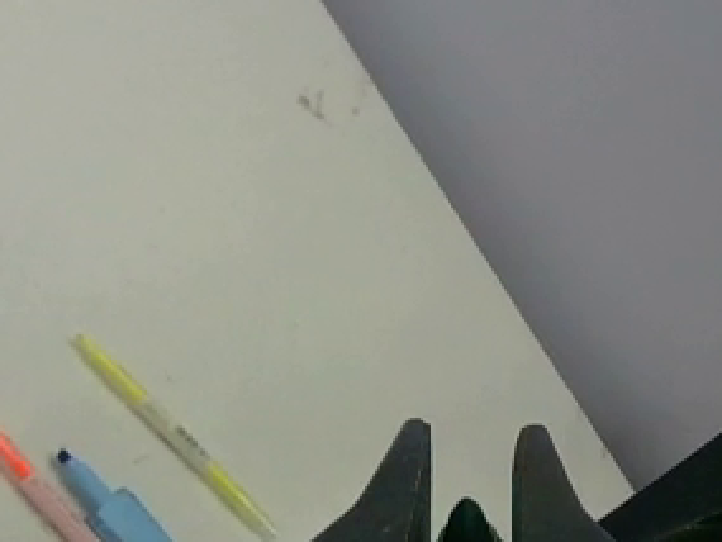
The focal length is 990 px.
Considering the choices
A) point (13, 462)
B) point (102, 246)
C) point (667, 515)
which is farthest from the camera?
point (102, 246)

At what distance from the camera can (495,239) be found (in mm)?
868

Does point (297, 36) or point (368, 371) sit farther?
point (297, 36)

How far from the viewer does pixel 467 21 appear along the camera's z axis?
0.838 m

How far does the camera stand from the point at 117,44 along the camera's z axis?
659mm

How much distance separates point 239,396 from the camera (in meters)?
0.575

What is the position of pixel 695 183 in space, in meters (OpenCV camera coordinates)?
(0.266, -0.070, 0.762)

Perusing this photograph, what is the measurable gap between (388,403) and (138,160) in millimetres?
216

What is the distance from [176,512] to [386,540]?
0.430 metres

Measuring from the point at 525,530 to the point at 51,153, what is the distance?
519 mm

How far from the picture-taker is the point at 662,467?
83.2cm

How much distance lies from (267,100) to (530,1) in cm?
23.6

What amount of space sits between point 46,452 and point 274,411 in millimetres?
142

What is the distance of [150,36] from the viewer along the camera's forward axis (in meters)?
0.683

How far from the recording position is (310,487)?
1.887 ft

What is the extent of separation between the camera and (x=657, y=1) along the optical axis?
0.747m

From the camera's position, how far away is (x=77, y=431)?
497 millimetres

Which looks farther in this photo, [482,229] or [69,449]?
[482,229]

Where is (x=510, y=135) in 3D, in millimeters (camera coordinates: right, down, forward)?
(128, -115, 839)

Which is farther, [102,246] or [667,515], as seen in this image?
[102,246]

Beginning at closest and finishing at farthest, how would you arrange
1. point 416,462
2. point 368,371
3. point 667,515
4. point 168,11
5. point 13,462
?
1. point 416,462
2. point 667,515
3. point 13,462
4. point 368,371
5. point 168,11

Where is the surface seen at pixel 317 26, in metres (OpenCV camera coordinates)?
(-0.032, -0.198, 0.831)

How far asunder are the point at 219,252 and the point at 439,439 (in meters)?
0.193
